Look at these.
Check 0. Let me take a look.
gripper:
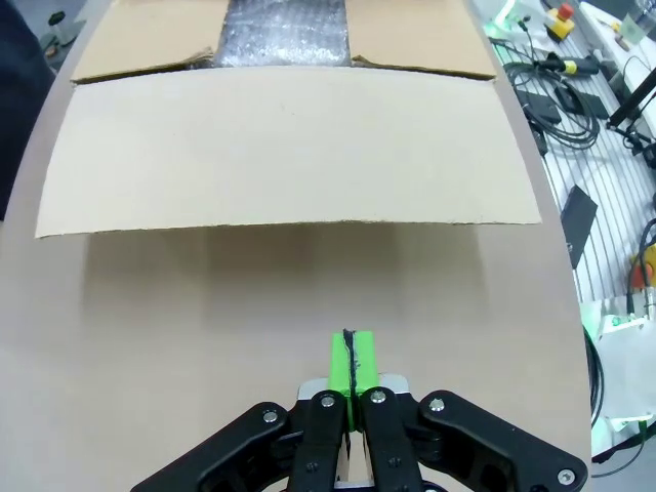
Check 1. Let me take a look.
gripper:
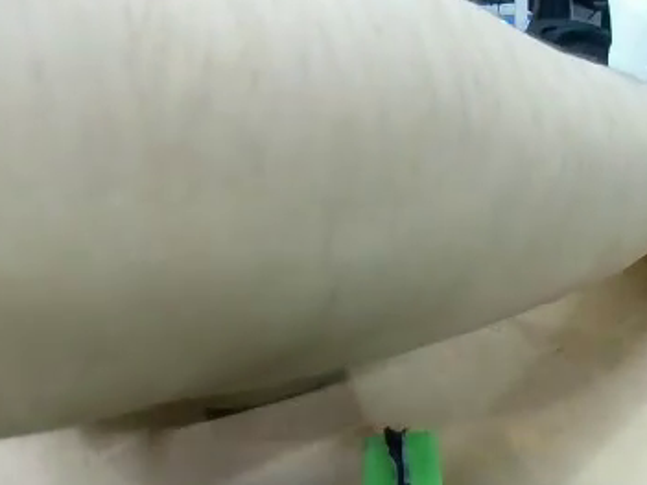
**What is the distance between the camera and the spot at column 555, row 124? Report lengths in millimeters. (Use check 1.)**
Approx. 130 mm

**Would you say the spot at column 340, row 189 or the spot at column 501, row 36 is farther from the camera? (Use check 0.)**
The spot at column 501, row 36

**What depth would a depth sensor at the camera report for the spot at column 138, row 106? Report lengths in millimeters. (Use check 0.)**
Approx. 222 mm

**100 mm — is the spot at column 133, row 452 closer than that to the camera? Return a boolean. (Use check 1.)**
False

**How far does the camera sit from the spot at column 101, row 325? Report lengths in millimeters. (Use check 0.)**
Approx. 269 mm

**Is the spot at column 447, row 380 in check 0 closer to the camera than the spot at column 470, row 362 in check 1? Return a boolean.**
False

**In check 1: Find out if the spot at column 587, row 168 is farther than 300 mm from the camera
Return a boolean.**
False

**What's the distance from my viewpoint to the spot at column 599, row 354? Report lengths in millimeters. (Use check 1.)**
Approx. 196 mm

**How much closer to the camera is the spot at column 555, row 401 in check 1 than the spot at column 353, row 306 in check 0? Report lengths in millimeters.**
118 mm

